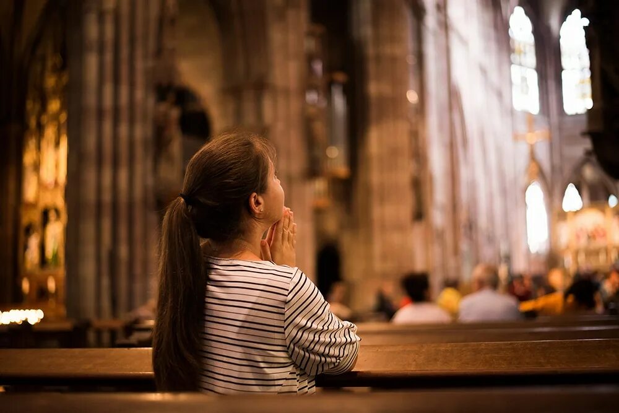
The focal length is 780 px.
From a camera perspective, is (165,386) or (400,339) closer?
(165,386)

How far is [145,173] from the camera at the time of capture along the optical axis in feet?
31.7

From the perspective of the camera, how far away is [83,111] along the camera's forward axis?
947 centimetres

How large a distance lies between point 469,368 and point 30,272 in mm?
12106

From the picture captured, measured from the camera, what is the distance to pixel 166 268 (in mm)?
2035

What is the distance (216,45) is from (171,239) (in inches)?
522

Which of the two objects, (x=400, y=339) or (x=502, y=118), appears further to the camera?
(x=502, y=118)

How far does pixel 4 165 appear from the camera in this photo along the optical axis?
47.5 feet

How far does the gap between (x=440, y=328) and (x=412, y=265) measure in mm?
12614

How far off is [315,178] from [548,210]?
21.5 meters

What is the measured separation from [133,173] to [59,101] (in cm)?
397

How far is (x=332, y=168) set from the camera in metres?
15.4

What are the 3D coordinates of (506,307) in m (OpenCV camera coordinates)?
(1.69, 0.87, 6.74)

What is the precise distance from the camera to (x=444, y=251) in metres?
20.2

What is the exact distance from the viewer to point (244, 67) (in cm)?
1331

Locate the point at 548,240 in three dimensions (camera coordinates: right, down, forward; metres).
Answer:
(10.03, 1.43, 32.94)

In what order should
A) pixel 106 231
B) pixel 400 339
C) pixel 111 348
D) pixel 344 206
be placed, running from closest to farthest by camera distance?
1. pixel 111 348
2. pixel 400 339
3. pixel 106 231
4. pixel 344 206

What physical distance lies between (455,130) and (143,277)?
52.9 feet

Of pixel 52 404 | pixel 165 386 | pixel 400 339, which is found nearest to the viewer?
pixel 52 404

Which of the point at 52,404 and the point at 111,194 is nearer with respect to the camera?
the point at 52,404

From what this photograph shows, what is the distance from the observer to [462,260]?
22.3 meters

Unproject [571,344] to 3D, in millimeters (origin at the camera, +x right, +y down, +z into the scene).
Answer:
(755, 398, 2258)

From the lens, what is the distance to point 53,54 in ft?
42.5
